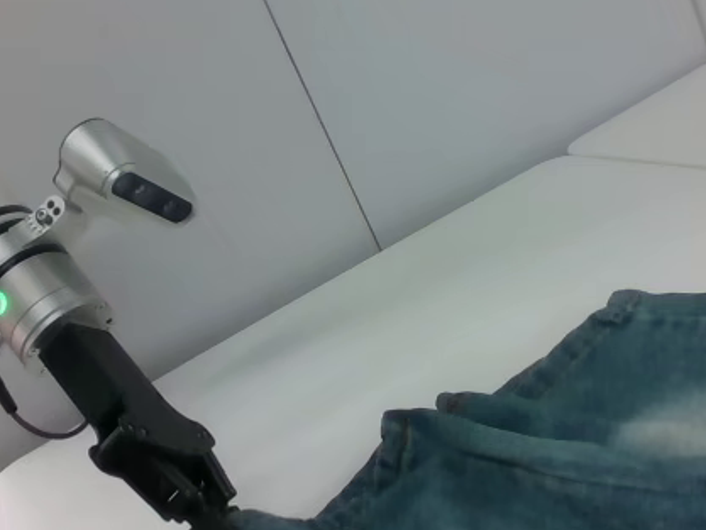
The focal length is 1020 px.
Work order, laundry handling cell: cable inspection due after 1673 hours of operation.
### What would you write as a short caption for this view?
Robot gripper at a denim garment

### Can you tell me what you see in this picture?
A silver and black robot arm with a camera mounted on it reaches down to a blue denim garment on a white surface, with pale panels behind.

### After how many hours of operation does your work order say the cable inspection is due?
1673 hours

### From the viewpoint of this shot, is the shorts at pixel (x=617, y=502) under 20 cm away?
No.

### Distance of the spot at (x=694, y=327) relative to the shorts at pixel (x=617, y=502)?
14.2 cm.

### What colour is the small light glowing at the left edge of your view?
Green

